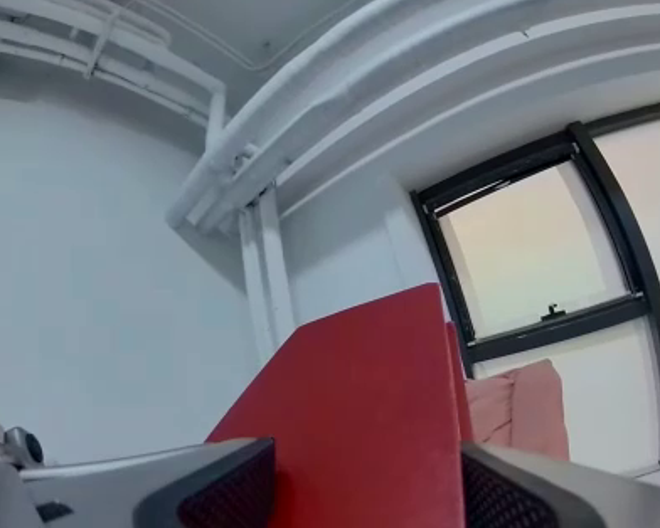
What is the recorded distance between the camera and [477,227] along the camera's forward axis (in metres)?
1.13

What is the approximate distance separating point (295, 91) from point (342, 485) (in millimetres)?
1106

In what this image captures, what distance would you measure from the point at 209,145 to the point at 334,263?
0.85 metres

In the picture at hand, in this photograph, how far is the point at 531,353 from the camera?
83.5cm

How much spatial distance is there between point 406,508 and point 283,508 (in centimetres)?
4.5

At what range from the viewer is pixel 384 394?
0.09m

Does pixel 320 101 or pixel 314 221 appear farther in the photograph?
pixel 314 221

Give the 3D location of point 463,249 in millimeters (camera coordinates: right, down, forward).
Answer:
(654, -91, 1156)

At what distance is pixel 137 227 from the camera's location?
1.22 meters

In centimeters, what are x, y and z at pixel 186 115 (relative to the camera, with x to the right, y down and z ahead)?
(-92.3, -97.9, 148.5)

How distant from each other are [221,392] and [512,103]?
1.91 meters

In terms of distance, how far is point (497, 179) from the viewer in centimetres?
107.1

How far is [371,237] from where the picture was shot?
1.14 m

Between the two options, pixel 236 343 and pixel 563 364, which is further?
pixel 236 343

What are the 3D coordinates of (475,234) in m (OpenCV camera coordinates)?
(0.704, -0.169, 1.132)

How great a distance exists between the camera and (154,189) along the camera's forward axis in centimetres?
139.1

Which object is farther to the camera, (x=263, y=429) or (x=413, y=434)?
(x=263, y=429)

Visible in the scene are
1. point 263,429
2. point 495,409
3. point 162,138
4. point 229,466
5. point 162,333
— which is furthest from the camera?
point 162,138

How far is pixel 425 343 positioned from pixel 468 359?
1.11m

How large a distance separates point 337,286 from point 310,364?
1079mm

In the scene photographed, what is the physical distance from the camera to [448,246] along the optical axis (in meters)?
1.20

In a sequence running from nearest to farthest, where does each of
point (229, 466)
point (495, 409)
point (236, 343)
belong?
1. point (229, 466)
2. point (495, 409)
3. point (236, 343)

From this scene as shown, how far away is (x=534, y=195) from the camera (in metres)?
0.98
